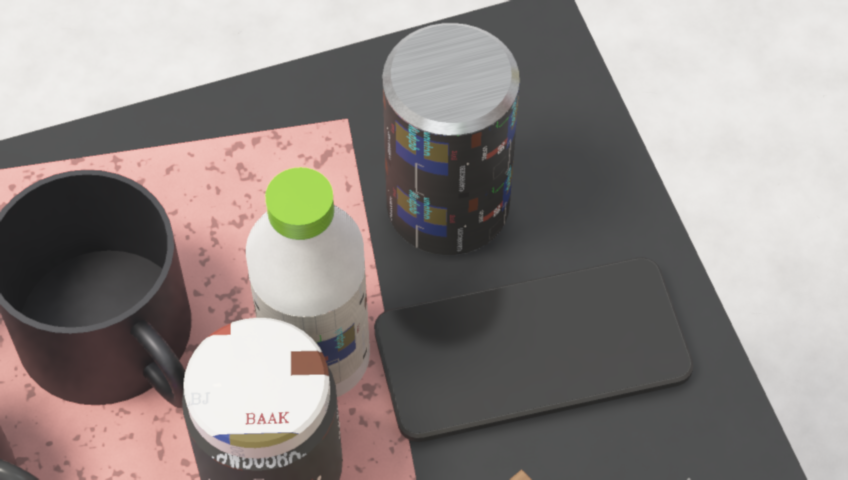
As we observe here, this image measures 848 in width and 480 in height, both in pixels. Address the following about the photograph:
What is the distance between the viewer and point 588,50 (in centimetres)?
103.2

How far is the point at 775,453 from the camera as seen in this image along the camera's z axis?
0.905 m

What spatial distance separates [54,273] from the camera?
952 mm

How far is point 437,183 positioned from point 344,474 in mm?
151

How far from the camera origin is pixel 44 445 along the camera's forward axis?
907 millimetres

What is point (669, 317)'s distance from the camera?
93.5 centimetres

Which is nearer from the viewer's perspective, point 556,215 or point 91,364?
point 91,364

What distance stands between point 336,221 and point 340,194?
0.533ft

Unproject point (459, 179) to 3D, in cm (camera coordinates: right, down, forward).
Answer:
(1.7, -3.0, 89.4)

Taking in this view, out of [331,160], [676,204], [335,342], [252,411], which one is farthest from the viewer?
[676,204]

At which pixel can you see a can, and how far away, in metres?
(449, 137), 0.862 metres

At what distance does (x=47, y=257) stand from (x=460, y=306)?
0.215 meters

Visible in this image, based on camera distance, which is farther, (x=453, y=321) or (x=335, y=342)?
(x=453, y=321)

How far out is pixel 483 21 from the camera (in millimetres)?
1042

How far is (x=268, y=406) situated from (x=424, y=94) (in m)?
0.169

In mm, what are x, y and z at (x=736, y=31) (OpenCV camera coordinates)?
(310, -207, 1806)

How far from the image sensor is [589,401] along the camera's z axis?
0.913 meters

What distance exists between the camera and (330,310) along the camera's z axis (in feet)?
2.762

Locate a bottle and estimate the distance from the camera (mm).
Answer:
(312,270), 819 mm
